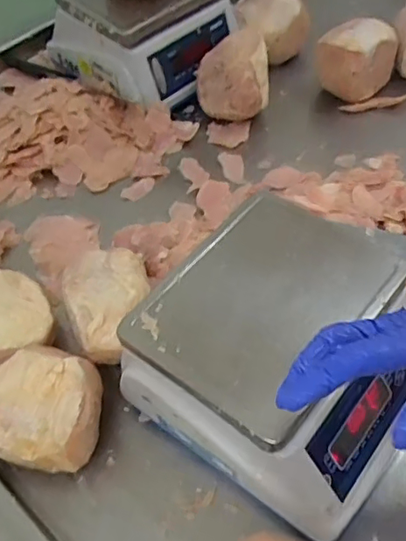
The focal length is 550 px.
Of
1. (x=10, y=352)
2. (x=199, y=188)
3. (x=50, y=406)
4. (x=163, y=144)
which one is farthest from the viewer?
(x=163, y=144)

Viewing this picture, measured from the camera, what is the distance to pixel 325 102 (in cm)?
90.1

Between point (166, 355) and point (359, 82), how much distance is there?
0.608m

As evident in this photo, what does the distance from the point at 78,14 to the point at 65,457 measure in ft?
2.152

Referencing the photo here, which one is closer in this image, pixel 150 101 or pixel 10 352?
pixel 10 352

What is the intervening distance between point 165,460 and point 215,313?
16.8cm

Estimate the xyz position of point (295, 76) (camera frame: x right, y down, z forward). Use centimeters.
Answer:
(16.0, -33.3, 95.3)

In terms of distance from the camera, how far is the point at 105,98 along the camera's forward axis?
84.5 centimetres

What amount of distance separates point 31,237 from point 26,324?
20.1 cm

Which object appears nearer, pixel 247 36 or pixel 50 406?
pixel 50 406

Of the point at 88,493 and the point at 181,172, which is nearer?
the point at 88,493

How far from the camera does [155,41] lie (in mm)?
840

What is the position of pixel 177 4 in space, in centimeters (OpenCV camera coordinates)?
(-3.8, -40.9, 86.9)

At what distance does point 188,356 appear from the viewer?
0.447 m

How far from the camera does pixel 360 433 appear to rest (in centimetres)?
47.0

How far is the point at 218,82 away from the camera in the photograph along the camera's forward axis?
0.843 metres

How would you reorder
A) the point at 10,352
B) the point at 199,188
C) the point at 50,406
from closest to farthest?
1. the point at 50,406
2. the point at 10,352
3. the point at 199,188

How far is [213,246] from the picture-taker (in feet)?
1.698

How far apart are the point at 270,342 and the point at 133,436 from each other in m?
0.208

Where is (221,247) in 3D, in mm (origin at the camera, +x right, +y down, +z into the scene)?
(18, -21, 515)

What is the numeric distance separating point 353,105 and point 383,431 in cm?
57.6

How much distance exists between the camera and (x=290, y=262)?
19.61 inches

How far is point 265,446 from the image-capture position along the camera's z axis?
1.328 feet
